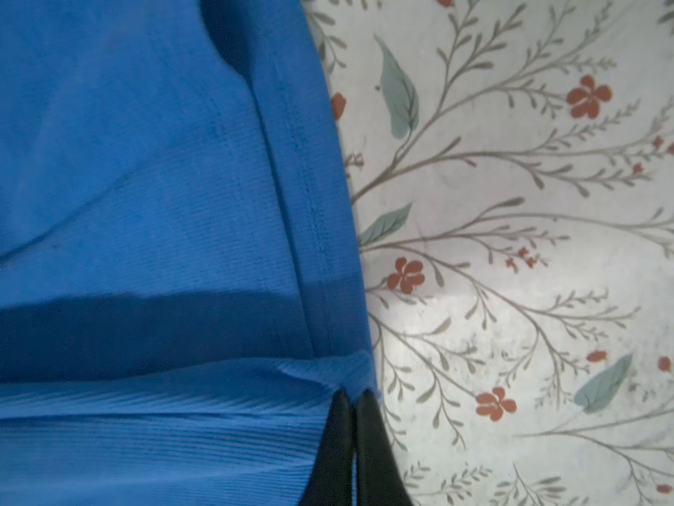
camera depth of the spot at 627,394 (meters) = 0.12
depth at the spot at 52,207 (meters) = 0.11
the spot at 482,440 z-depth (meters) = 0.14
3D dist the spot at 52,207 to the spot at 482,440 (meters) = 0.20
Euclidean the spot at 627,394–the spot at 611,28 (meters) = 0.15
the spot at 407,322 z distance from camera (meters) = 0.13
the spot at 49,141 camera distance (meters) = 0.10
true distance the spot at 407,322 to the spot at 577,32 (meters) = 0.12
